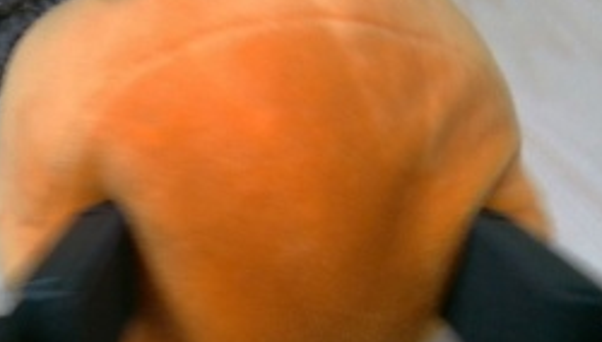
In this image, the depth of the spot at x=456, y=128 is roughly 9 centimeters.
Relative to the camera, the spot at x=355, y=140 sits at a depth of 8 centimeters.
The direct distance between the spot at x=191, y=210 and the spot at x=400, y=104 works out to 4 centimeters.
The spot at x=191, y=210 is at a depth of 7 centimeters.
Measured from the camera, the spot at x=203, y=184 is 7 centimeters away.
